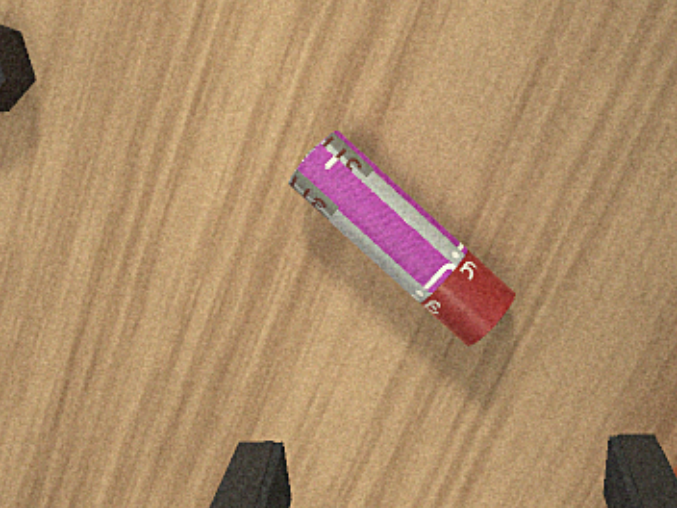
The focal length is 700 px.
Should you shift left or right to be lined up with the nut at pixel (0, 62)? Answer in a sentence.
=> For alignment with the nut at pixel (0, 62), the direction of travel is left.
Is my end effector aligned on the battery at pixel (402, 237) inside 0.97 inches? True or false?
=> True.
In the wrist-mounted camera's frame, is an up or a down shift needed to point at the nut at pixel (0, 62)? Answer in a sentence.
=> In the wrist camera image, pointing straight at the nut at pixel (0, 62) requires the gripper to move up.
What left-right shift would put the TCP in line with the spot at (568, 453)? Answer in a sentence.
=> Centering the tool tip on the spot at (568, 453) calls for a sideways translation of 1.6 inches right.
What's the forward offset of the nut at pixel (0, 62) from the fingertips along the tool axis? Answer in a sentence.
=> The gripper's remaining advance to be level with the nut at pixel (0, 62) is 4.3 inches.
